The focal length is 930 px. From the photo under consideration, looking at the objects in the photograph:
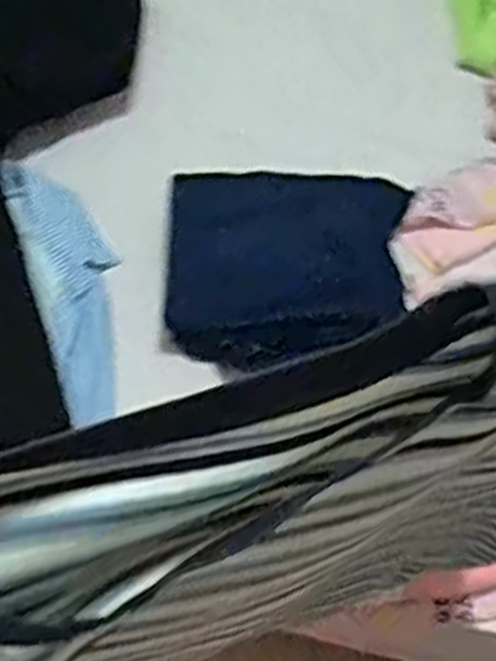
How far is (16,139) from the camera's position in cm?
107.2

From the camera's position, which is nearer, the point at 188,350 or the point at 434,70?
the point at 188,350

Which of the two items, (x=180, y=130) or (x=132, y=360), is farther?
(x=180, y=130)

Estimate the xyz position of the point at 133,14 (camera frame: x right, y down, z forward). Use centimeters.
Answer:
(-13.5, -37.4, 114.4)

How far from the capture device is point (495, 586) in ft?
2.793

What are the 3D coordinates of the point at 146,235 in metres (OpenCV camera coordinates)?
(-0.111, -0.103, 1.040)

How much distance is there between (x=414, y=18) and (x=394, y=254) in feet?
1.190

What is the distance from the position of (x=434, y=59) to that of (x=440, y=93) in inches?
1.86

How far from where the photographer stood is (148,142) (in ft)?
3.539

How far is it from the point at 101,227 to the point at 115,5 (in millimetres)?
297

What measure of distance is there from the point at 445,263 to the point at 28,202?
1.458 feet

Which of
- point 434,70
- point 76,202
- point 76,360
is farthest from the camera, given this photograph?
point 434,70

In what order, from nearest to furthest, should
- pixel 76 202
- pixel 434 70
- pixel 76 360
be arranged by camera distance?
pixel 76 360, pixel 76 202, pixel 434 70

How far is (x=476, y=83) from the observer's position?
111.8cm

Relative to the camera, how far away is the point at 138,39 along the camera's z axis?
3.741ft

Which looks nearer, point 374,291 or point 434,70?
point 374,291

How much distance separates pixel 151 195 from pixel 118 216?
0.046m

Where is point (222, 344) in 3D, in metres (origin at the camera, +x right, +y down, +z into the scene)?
(-0.025, 0.014, 0.917)

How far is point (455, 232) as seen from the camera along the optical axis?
0.999m

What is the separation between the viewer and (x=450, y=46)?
1.154 meters

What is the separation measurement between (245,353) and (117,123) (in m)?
0.329

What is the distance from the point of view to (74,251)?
97.5cm

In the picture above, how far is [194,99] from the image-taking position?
111.2 centimetres
